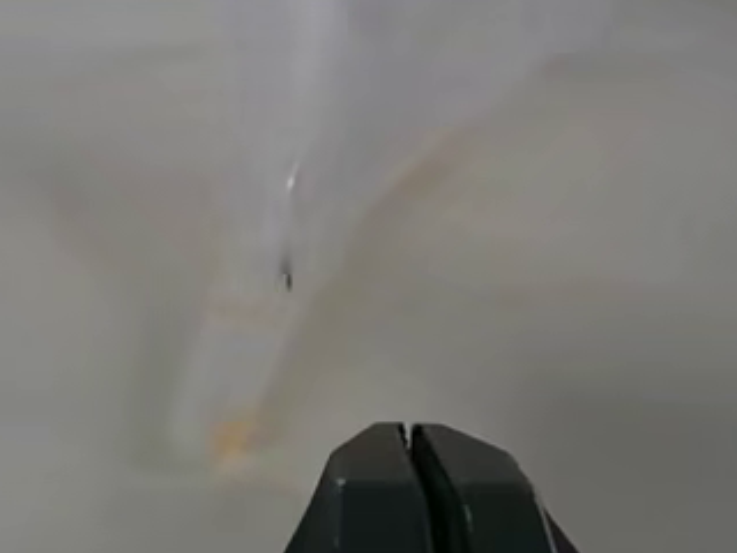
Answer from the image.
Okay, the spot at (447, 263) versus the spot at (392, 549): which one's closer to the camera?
The spot at (392, 549).
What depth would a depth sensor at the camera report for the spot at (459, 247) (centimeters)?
Around 14.5 cm.
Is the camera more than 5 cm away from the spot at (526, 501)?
Yes.
